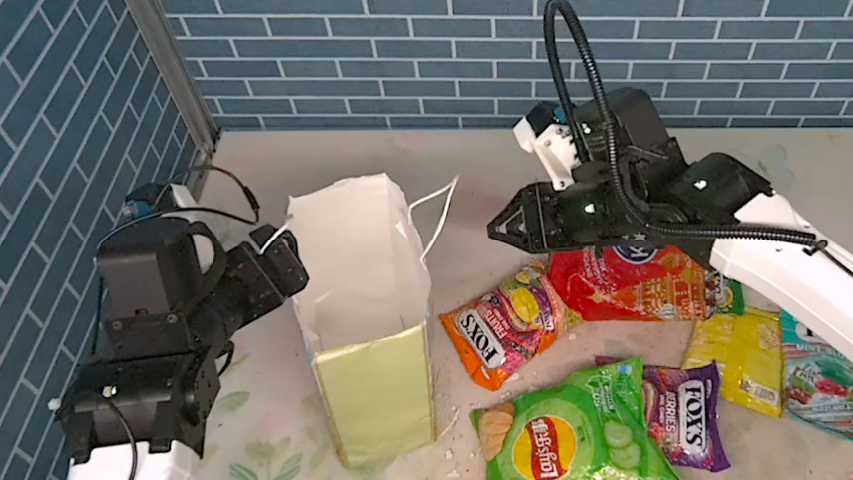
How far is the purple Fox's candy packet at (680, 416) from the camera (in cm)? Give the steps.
Endpoints: (641, 416), (720, 416)
Physical span ≈ 9.6 cm
Apparent span = 720 - 641 = 79 px
Focal length ≈ 730 px
Depth = focal length * physical span / apparent span = 730 * 9.6 / 79 = 88.7 cm
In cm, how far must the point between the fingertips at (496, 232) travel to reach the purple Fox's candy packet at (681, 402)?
32.1
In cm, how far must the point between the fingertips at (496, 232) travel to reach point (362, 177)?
17.1
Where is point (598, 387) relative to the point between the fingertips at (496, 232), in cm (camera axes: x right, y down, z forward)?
11.6, 18.7, 8.7
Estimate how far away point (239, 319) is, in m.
0.625
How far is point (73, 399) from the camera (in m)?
0.472
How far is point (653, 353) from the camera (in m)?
0.975
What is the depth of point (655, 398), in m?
0.894
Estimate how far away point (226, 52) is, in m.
1.148
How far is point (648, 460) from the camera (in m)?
0.813
